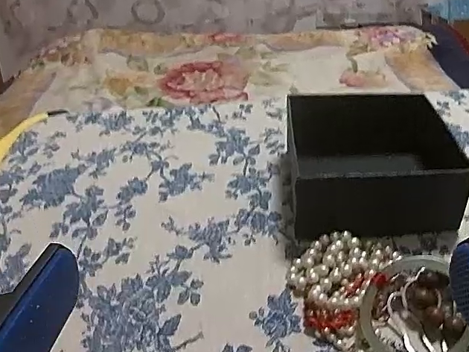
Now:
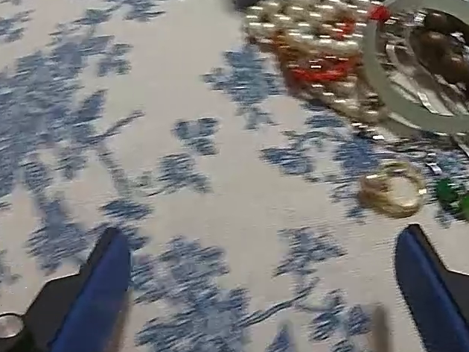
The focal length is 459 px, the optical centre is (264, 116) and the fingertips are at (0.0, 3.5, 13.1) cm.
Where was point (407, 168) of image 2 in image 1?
out of view
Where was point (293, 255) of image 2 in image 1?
out of view
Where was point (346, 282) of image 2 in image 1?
out of view
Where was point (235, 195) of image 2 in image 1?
out of view
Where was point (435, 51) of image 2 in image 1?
[421, 304]
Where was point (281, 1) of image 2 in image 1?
[315, 259]
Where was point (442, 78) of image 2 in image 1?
[425, 322]
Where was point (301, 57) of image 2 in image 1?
[317, 309]
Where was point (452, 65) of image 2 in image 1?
[432, 315]
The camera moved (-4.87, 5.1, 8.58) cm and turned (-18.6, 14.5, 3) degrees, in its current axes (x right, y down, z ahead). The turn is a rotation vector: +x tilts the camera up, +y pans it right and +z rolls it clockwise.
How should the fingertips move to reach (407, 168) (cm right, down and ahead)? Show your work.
Same point in image 1: out of view, so can't triangulate
Depth by eye ≈ 16.8 cm
Right of the camera ≈ 5.4 cm
Down from the camera ≈ 2.0 cm
Offset = (right, down, depth) - fingertips = (5.4, 2.0, 16.8) - (0.0, 3.5, 13.1) = (5.4, -1.5, 3.7) cm
Between the fingers? no
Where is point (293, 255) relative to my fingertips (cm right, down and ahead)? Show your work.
Same point in image 1: out of view, so can't triangulate
Depth by eye ≈ 14.0 cm
Right of the camera ≈ 0.9 cm
Down from the camera ≈ 4.4 cm
Offset = (right, down, depth) - fingertips = (0.9, 4.4, 14.0) - (0.0, 3.5, 13.1) = (0.9, 0.9, 0.9) cm
Between the fingers? maybe
